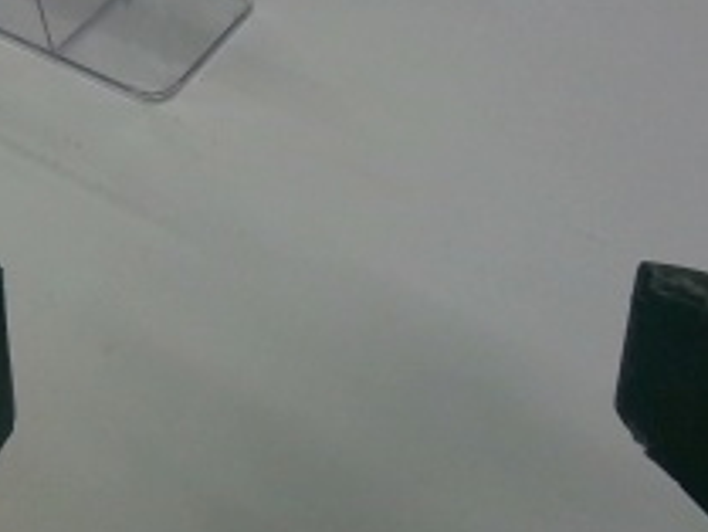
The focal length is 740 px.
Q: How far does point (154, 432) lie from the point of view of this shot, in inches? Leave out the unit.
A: 6
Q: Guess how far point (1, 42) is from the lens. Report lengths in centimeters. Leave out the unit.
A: 23
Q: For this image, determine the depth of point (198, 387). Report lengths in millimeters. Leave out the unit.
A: 171
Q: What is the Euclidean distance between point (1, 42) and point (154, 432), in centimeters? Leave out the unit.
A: 15
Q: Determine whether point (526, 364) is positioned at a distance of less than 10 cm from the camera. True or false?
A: false
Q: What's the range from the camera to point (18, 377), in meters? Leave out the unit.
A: 0.17
